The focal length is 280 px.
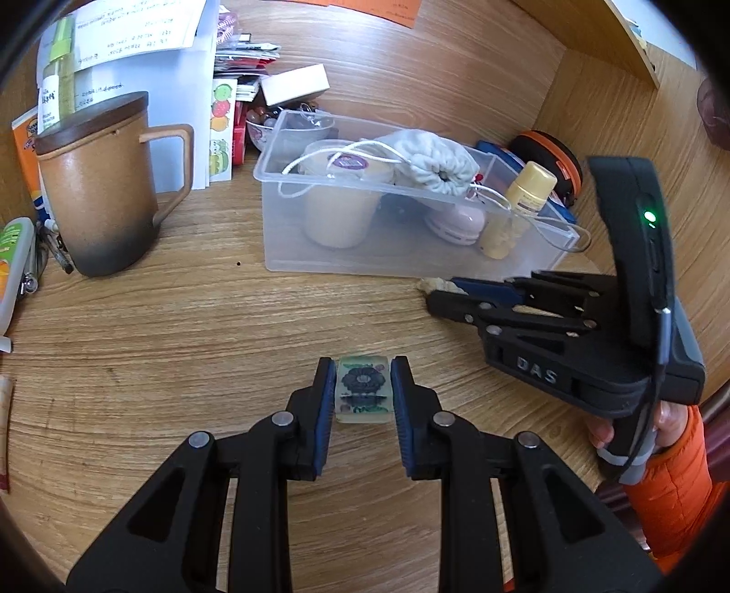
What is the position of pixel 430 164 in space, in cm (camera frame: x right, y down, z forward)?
(4.3, -8.6, 16.7)

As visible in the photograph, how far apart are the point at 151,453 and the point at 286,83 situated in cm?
33.4

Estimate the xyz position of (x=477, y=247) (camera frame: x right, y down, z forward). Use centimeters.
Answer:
(8.3, -3.5, 19.3)

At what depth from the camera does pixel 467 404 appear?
0.152 meters

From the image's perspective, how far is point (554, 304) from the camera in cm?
15.8

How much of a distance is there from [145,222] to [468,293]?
23.8 centimetres

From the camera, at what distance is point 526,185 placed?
0.643ft

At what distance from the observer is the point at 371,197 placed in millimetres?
147

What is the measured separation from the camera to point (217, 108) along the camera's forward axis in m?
0.190

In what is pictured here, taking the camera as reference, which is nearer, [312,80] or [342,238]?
[342,238]

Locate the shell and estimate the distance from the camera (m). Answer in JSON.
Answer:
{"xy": [433, 285], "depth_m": 0.200}

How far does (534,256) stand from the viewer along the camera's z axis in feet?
0.681

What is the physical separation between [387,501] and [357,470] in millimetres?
22

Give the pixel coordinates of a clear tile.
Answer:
[363, 390]

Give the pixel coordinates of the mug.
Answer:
[100,191]

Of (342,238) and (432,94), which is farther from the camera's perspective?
(432,94)

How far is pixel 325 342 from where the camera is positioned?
0.159 metres

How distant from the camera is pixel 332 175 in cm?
16.2

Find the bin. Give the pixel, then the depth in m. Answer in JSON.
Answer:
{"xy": [365, 255], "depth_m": 0.186}

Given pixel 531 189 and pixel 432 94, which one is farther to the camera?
pixel 432 94

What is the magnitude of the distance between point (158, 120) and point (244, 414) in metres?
0.259
